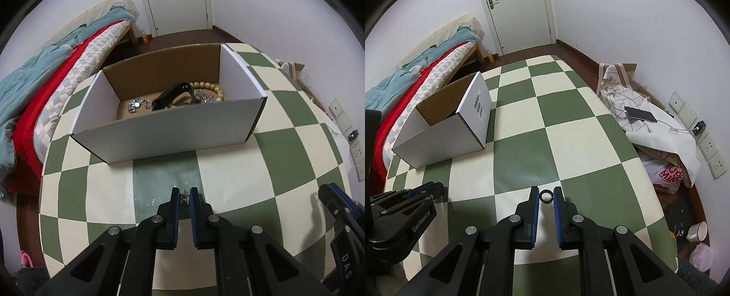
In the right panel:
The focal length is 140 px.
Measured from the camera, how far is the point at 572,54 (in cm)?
145.3

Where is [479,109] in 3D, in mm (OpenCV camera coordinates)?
(-98, -57, 187)

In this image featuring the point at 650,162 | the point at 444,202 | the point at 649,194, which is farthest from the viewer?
the point at 650,162

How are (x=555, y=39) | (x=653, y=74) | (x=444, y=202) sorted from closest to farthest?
(x=444, y=202) → (x=653, y=74) → (x=555, y=39)

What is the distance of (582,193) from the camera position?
5.37 inches

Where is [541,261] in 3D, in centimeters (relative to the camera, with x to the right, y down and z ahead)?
(-0.6, 10.5, 10.2)

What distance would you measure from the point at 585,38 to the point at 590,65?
29.6 centimetres

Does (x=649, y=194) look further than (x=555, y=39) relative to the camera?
No

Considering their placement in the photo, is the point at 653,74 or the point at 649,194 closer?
the point at 649,194

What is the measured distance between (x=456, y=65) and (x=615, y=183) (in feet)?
4.08

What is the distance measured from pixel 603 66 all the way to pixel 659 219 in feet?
2.16

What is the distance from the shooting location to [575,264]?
0.10 meters

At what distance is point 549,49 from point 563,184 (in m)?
2.08

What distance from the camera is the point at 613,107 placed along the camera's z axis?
55.7 centimetres

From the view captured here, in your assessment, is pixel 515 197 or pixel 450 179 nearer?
pixel 515 197

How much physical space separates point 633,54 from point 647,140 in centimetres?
60.0

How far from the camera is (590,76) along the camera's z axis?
1.09m

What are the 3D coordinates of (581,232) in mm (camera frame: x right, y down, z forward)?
(18, 43, 62)

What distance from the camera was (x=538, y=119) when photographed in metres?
0.20

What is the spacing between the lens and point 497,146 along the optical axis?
0.611 ft

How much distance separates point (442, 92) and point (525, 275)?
1.013 ft

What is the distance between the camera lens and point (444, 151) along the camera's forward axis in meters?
0.17
